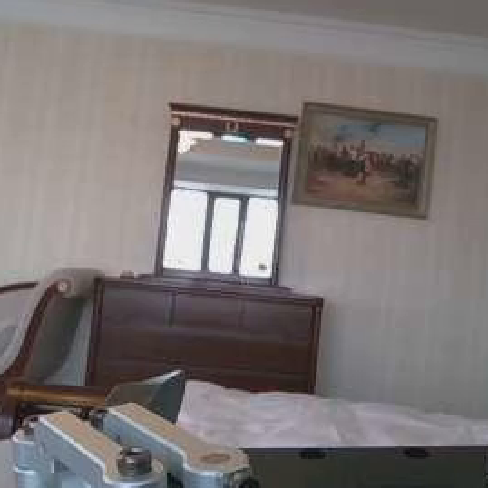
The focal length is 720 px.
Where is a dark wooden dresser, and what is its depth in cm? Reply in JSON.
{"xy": [249, 338], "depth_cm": 365.7}
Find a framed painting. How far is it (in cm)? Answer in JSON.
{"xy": [363, 158], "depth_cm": 425.1}
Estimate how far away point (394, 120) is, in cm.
428.3
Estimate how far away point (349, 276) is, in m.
4.20
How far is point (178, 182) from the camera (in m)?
4.12
